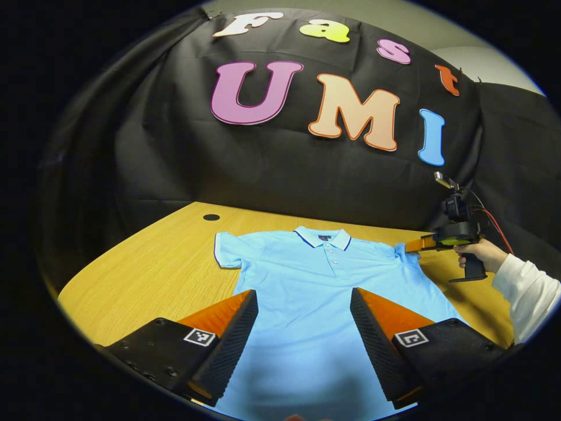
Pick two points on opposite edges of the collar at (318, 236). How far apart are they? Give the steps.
Actual size ≈ 14.6 cm
Opposite edges: (299, 235), (350, 240)
Size in the image = √((350 − 299)² + (240 − 235)²) = 51 px
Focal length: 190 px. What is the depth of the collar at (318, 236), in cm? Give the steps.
Depth = focal length × actual size / size in the image = 190 × 14.6 / 51 = 54.4 cm
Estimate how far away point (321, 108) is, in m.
0.518
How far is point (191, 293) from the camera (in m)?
0.226
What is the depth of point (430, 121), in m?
0.540
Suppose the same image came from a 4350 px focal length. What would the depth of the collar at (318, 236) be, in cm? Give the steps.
Depth = focal length × actual size / size in the image = 4350 × 14.6 / 51 = 1245.3 cm
